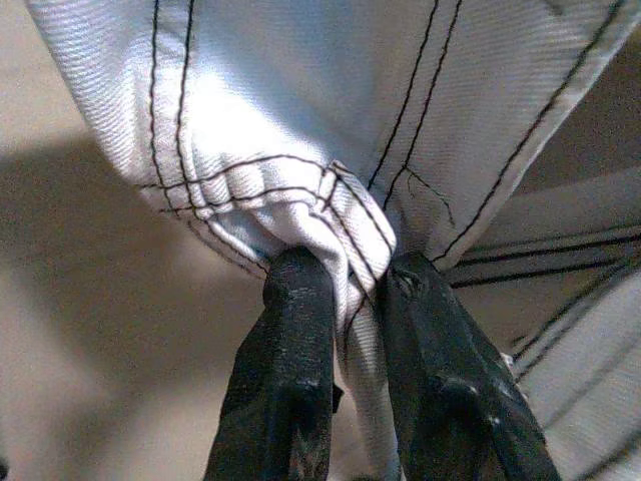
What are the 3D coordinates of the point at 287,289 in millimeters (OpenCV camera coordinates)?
(-8, 9, 74)

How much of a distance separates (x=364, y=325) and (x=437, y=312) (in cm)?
1.8

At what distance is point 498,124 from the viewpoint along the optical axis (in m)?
0.071

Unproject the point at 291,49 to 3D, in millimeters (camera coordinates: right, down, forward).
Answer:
(-8, -38, 80)

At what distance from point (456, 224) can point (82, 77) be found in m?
0.079

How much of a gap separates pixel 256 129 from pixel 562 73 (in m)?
0.055

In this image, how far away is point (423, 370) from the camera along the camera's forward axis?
0.061 metres

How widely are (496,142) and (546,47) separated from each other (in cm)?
1.8

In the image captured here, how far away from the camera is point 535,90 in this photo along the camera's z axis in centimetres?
6.3

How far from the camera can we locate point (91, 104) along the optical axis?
72 mm

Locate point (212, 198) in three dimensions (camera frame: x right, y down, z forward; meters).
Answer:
(-0.024, -0.008, 0.083)

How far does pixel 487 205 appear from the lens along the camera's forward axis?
0.083m

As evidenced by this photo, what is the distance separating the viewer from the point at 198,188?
0.082 m

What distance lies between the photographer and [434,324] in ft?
0.225

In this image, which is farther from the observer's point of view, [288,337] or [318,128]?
[318,128]

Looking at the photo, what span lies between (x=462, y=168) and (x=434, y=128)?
10 mm

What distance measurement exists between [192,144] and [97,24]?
2.5cm

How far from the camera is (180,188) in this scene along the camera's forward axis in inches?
3.22

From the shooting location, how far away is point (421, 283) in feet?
0.256
